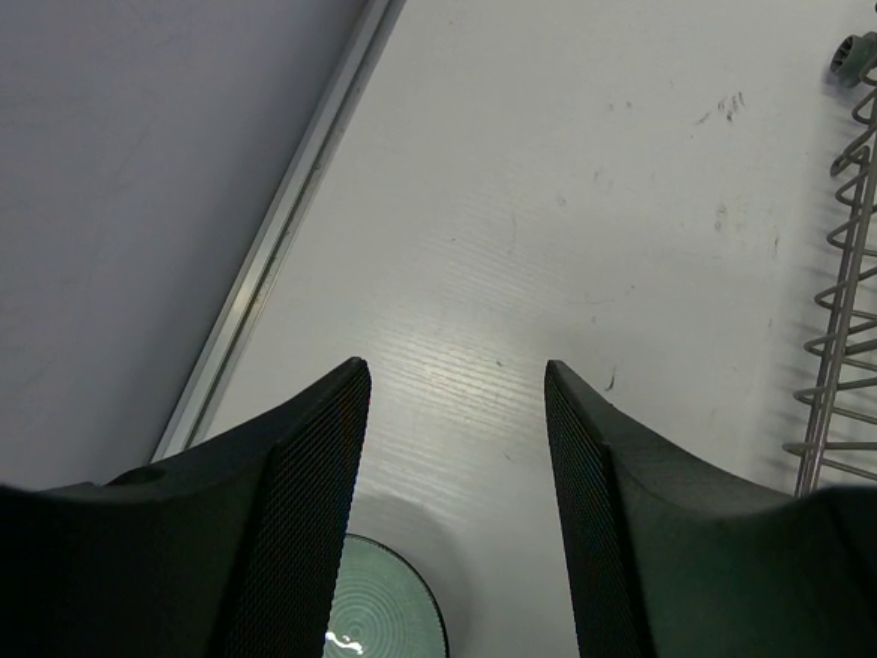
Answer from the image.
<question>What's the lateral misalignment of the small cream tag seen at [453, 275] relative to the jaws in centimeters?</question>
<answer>No small cream tag visible.</answer>
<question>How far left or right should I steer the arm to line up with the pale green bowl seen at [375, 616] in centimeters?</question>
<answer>Left: 4.8 centimeters.</answer>
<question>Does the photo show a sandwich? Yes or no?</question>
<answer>No.</answer>
